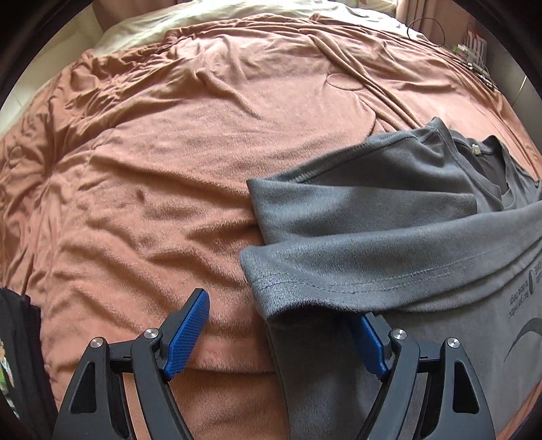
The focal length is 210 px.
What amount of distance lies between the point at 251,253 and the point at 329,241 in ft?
0.138

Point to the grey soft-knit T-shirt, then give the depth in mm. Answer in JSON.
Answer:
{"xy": [390, 236], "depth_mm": 107}

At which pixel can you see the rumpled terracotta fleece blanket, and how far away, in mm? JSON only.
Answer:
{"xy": [186, 152], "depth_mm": 185}

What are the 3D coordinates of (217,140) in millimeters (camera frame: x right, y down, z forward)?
(-53, -92, 185)

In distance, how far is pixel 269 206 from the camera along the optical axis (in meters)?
0.137

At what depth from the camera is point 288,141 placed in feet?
0.582

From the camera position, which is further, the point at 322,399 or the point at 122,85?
the point at 122,85

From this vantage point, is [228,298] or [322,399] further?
[228,298]

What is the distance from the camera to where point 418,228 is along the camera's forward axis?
0.357 feet

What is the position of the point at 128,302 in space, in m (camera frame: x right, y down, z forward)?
(-0.107, 0.050, 0.123)

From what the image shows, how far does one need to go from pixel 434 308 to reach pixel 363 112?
213 mm

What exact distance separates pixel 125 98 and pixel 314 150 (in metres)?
0.369

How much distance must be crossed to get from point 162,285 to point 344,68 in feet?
1.197

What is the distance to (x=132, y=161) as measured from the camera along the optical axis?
183mm

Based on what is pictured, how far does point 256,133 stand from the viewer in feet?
0.609

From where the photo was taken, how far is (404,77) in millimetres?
230

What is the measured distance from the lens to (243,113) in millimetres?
202

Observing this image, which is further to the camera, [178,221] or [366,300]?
[178,221]

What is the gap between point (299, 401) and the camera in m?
0.088
